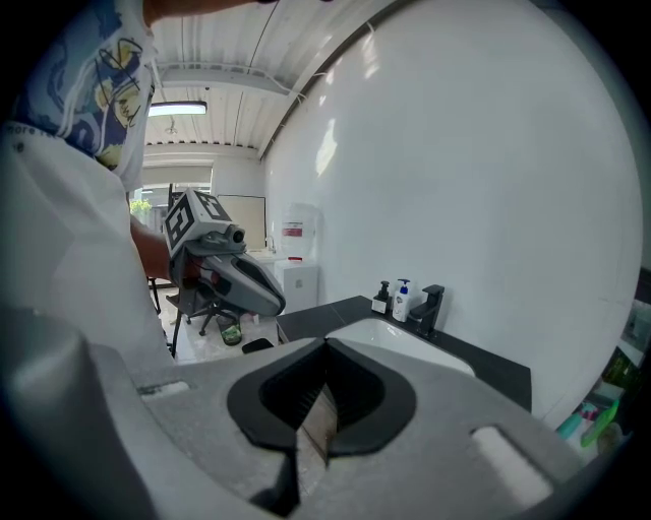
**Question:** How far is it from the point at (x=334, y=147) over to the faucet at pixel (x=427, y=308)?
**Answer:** Roughly 107 centimeters.

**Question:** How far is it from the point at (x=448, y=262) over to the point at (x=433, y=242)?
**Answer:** Roughly 9 centimeters.

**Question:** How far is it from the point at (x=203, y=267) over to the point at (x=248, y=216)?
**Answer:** Roughly 311 centimeters.

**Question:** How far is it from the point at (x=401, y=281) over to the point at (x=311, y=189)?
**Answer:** Roughly 99 centimeters.

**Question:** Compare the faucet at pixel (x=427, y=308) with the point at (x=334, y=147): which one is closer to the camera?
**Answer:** That's the faucet at pixel (x=427, y=308).

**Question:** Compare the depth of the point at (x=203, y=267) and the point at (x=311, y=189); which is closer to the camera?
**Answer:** The point at (x=203, y=267).

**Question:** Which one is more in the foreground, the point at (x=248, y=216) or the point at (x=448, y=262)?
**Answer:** The closer one is the point at (x=448, y=262).

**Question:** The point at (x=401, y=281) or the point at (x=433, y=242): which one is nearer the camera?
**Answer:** The point at (x=433, y=242).

